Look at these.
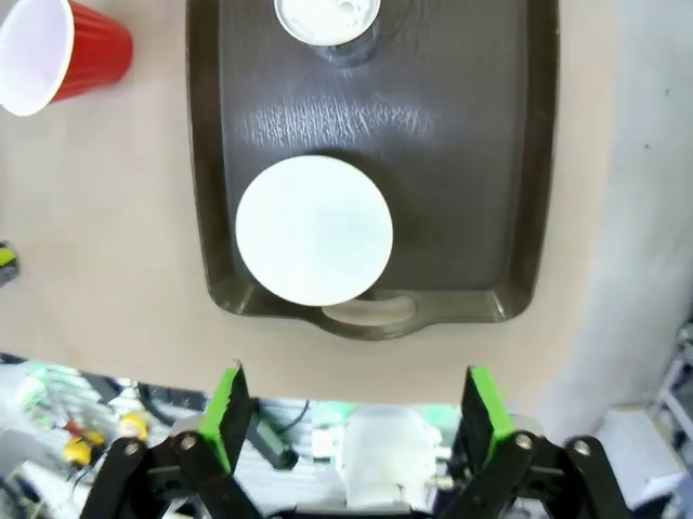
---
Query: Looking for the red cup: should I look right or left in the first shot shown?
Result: Left.
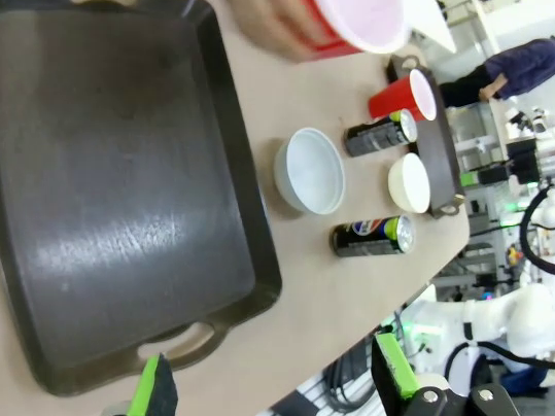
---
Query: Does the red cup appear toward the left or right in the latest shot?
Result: Right.
